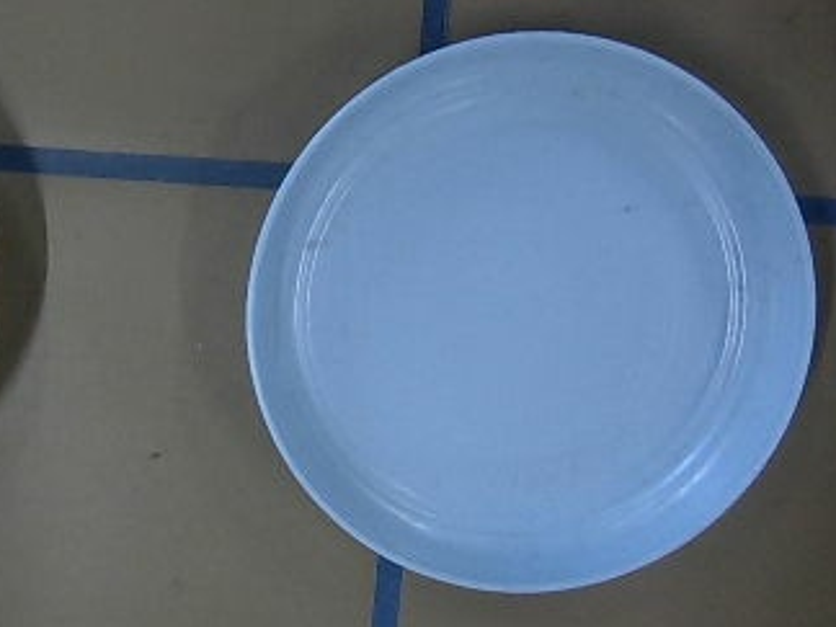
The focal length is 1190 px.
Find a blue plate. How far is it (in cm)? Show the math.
Position in the image: (532, 285)
Edge pixels: (248, 310), (814, 310)
Span in the image = 814 − 248 = 566 px
Physical span ≈ 20.3 cm
Depth = focal length × physical span ÷ span in the image = 1190 × 20.3 ÷ 566 = 42.7 cm
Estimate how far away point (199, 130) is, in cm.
44.0
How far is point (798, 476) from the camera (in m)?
0.46
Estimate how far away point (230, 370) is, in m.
0.46
